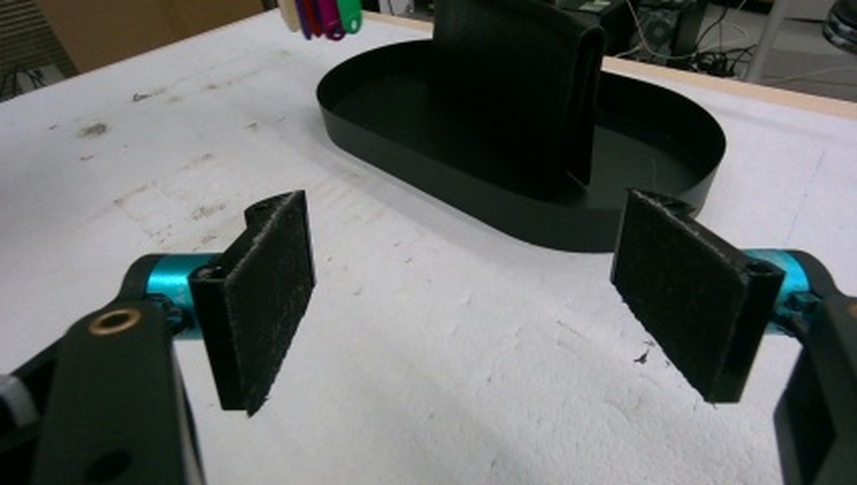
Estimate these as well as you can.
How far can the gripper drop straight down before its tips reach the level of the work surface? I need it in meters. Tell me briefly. The drop is 0.085 m.
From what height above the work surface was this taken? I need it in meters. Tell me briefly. It's 0.167 m up.
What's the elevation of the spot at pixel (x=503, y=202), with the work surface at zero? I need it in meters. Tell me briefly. It's 0.023 m up.
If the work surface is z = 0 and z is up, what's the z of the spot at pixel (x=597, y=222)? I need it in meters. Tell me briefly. It's 0.022 m up.
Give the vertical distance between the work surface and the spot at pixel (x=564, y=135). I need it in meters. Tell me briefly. It's 0.045 m up.
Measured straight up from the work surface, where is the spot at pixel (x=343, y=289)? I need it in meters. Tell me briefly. It's 0.000 m up.
